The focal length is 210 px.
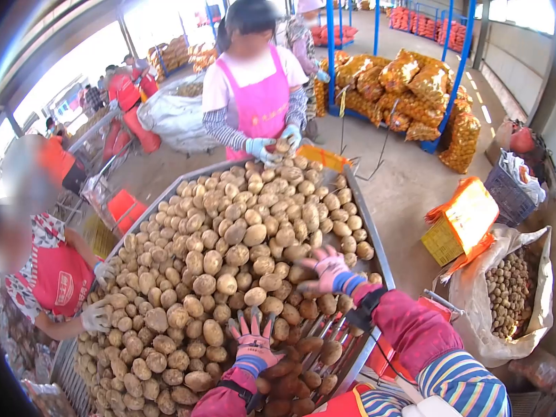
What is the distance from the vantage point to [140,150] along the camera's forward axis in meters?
2.772

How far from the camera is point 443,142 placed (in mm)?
1738

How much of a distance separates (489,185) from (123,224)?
2750mm

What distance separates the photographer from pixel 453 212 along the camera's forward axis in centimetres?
88.1

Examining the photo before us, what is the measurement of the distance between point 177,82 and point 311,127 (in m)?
1.835

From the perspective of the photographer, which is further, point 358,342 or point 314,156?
point 314,156

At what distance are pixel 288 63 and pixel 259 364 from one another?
992 millimetres

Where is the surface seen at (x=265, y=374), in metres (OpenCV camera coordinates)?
(-0.042, 0.411, 0.410)

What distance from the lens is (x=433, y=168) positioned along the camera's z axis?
1690 millimetres

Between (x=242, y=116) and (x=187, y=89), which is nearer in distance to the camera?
(x=242, y=116)

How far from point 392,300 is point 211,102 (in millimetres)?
846

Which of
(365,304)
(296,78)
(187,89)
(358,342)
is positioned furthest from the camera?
(187,89)

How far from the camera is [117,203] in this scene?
1111 mm

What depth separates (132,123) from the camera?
206.2 cm

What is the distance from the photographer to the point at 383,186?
165.6cm

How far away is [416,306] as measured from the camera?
0.310 metres

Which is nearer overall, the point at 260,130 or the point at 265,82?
the point at 265,82

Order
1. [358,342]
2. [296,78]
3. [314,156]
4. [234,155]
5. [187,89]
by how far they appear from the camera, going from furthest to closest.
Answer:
[187,89], [314,156], [234,155], [296,78], [358,342]

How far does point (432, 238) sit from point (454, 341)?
4.208ft

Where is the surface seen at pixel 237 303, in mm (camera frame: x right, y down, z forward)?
(-113, 251, 524)

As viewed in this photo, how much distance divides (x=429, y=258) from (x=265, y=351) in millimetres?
1424

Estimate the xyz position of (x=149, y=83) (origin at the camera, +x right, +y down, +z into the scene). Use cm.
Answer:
(-199.7, -189.2, 240.8)

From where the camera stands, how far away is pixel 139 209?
1.082 meters
